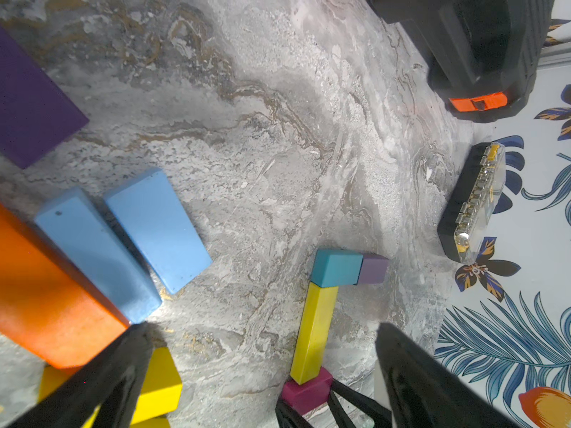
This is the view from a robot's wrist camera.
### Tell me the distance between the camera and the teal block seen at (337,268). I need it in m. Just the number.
0.232

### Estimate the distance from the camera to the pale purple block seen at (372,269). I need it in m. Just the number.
0.279

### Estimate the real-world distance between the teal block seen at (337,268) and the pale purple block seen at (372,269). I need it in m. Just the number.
0.068

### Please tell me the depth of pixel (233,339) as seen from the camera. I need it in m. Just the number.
0.185

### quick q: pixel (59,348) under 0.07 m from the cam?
no

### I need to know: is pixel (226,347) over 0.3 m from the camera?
no

